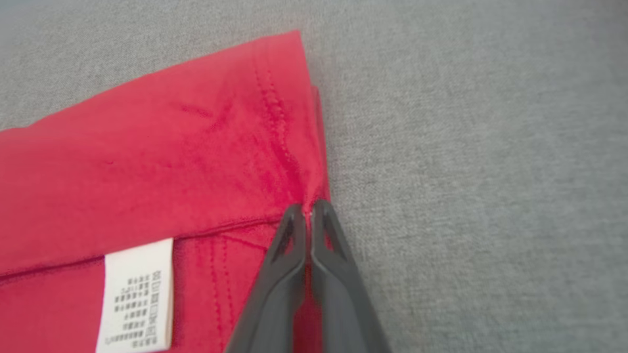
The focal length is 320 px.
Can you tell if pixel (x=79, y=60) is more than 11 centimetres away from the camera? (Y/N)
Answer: Y
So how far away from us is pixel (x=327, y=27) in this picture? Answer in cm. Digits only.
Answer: 14.6
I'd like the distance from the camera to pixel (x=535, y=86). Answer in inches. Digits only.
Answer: 4.3
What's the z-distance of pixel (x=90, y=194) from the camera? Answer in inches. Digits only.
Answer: 5.0
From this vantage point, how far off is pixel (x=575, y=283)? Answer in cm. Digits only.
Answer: 8.2
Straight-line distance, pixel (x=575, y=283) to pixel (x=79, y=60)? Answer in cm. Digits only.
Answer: 25.5
